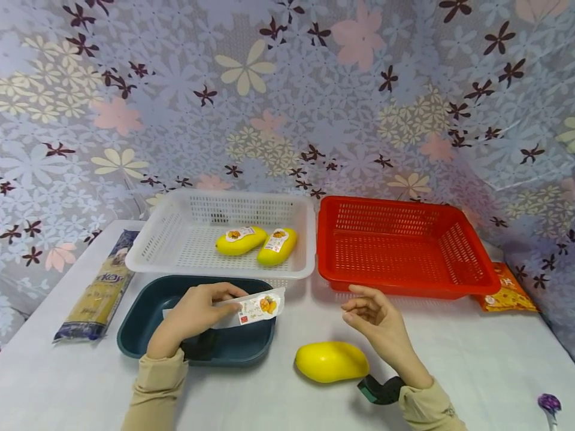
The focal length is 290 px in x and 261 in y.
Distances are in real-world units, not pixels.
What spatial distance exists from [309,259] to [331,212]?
0.179 m

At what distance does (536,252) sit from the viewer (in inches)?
24.16

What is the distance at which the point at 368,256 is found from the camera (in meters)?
0.706

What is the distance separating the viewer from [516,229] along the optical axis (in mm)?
606

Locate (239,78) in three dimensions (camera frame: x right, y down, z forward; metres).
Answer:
(-0.078, -0.247, 0.477)

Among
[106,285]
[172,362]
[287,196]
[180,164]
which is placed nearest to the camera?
[172,362]

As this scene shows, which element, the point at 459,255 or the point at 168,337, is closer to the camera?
the point at 168,337

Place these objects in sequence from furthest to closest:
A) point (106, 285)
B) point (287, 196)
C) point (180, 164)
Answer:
point (287, 196)
point (180, 164)
point (106, 285)

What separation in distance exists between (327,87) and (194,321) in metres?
0.449

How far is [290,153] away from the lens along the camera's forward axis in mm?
607

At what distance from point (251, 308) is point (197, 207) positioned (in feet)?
1.226

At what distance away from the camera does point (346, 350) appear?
18.04 inches

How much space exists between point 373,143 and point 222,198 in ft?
1.277

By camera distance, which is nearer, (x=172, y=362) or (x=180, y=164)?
(x=172, y=362)

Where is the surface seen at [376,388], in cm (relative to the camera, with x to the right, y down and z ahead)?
(12.2, 26.3, 39.0)

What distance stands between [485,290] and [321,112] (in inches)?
19.35

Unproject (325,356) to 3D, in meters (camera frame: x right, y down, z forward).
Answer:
(0.061, 0.249, 0.457)

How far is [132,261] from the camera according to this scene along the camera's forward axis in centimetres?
54.1

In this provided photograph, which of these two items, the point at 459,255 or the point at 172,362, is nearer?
the point at 172,362

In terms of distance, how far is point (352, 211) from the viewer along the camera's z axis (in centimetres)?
72.1

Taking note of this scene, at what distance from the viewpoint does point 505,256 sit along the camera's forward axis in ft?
2.279

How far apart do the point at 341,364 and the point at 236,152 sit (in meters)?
0.478

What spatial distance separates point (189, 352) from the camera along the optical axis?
0.422m
